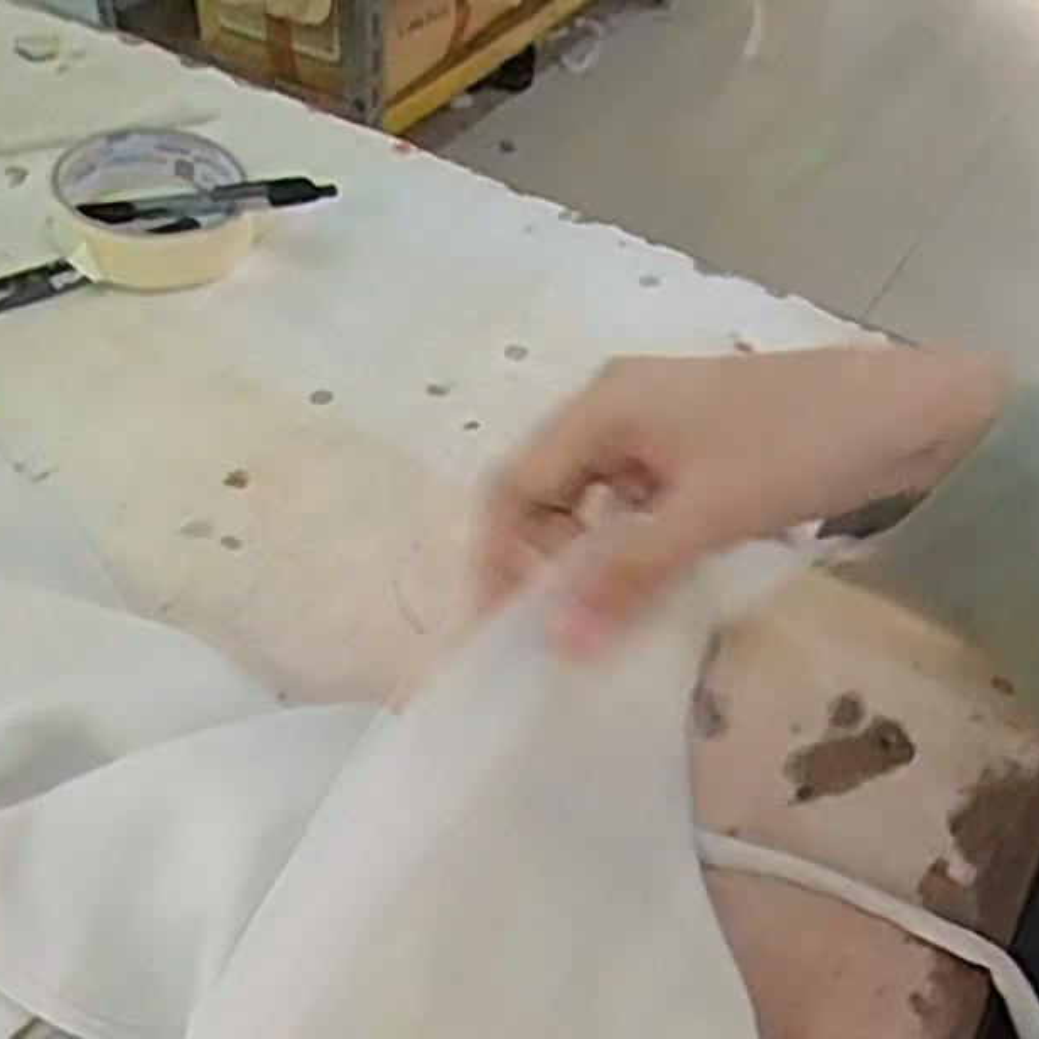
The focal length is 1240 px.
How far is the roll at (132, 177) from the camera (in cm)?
54.7
